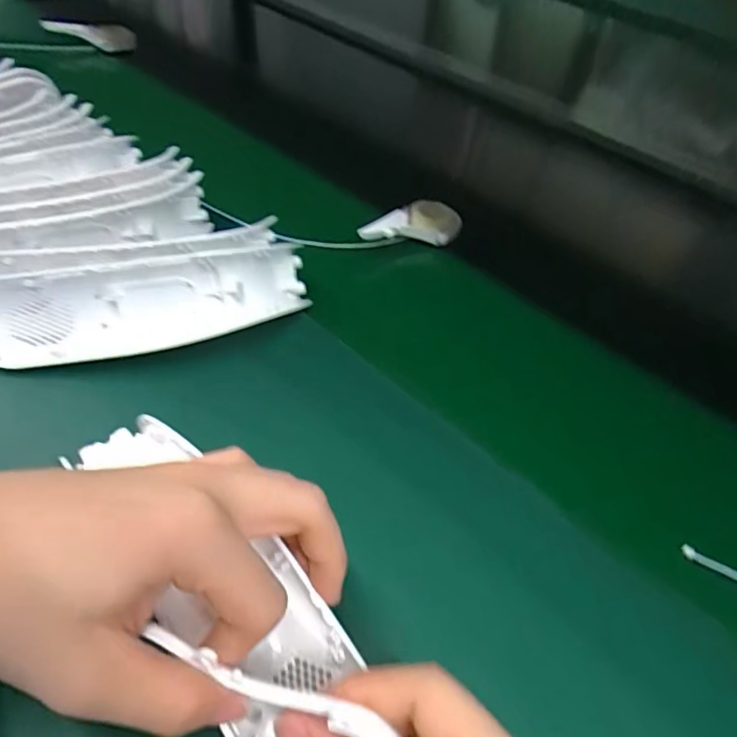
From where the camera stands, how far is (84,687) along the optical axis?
0.495 feet

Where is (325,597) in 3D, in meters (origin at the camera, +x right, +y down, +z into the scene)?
(-0.017, 0.090, 0.211)

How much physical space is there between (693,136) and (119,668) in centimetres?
202.6

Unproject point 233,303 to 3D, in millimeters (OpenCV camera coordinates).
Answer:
(-87, -42, 345)

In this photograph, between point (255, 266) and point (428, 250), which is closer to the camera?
point (255, 266)

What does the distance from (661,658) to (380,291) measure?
306 millimetres

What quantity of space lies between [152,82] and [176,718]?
28.42 inches

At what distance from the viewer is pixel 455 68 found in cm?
198.3

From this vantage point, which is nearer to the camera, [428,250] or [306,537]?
[306,537]

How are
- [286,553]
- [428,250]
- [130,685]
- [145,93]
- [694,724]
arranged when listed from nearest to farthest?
[130,685] < [286,553] < [694,724] < [428,250] < [145,93]

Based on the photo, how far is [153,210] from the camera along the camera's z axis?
1.212 ft

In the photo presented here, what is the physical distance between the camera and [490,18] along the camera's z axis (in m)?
1.63

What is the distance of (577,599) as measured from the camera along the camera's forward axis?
30.9cm

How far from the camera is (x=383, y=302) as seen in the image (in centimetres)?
43.9

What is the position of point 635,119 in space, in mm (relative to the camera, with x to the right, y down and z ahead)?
(836, -780, 1679)

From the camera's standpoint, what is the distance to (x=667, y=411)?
1.304 ft

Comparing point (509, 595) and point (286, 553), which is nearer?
point (286, 553)

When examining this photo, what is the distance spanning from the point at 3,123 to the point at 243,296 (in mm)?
241

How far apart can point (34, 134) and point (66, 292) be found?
0.525 feet

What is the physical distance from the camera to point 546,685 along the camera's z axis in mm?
297

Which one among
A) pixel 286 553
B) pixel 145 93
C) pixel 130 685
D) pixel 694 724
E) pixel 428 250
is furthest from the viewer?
pixel 145 93

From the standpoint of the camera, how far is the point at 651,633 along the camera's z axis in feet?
0.97
